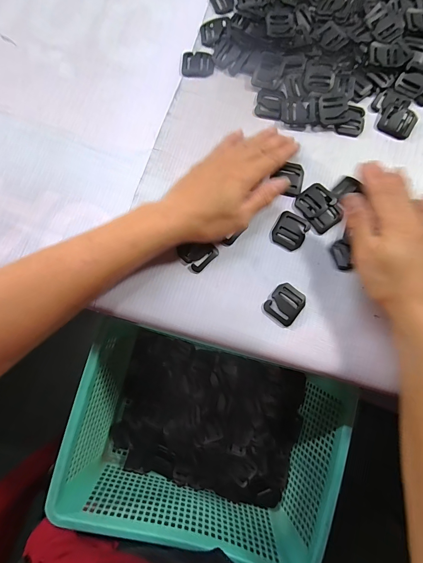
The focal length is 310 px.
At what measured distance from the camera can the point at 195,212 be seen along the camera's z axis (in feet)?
0.843

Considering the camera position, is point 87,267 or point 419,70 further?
point 419,70

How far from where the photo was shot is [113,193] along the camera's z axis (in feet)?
1.020

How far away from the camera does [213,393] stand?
0.421 meters

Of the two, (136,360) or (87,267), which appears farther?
(136,360)

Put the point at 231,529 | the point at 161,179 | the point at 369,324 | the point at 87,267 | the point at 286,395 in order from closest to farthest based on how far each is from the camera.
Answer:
the point at 87,267 → the point at 369,324 → the point at 161,179 → the point at 231,529 → the point at 286,395

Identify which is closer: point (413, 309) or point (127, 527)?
point (413, 309)

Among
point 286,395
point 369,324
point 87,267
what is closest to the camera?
point 87,267

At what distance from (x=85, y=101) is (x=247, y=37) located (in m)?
0.188

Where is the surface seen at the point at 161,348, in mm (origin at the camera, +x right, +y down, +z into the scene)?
(-71, 94, 430)

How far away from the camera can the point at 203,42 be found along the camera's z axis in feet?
1.145

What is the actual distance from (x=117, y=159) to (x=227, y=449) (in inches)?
14.90

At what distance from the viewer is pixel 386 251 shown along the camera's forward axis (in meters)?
0.249

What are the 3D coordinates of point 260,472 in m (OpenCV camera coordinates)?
(0.063, 0.250, 0.399)

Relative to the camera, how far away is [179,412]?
0.414 meters

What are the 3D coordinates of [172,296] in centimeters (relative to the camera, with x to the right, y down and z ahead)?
(-3.7, 1.4, 28.9)

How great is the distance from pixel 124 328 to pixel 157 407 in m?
0.116

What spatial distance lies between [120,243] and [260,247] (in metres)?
0.133

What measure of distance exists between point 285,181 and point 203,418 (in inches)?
12.44

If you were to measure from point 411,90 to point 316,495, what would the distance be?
0.464m

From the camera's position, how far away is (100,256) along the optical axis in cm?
23.7

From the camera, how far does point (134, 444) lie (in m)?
0.410

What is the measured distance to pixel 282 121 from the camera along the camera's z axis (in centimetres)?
32.7
